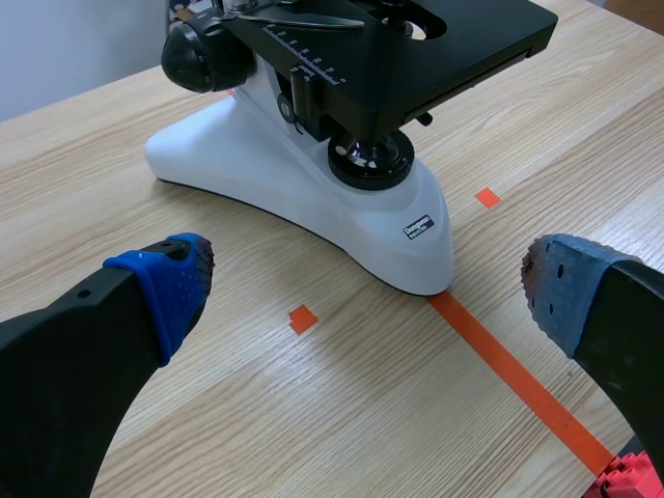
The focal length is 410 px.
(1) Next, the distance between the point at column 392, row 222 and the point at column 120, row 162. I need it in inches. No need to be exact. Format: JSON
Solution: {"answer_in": 12}
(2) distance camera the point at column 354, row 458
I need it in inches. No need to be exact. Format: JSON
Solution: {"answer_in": 11}
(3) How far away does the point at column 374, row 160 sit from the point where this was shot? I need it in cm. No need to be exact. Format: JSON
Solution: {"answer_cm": 31}
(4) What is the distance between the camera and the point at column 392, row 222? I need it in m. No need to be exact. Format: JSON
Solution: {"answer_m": 0.31}
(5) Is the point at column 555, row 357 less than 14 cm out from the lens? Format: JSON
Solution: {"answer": false}
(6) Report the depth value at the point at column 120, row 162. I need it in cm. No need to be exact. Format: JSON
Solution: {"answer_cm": 42}
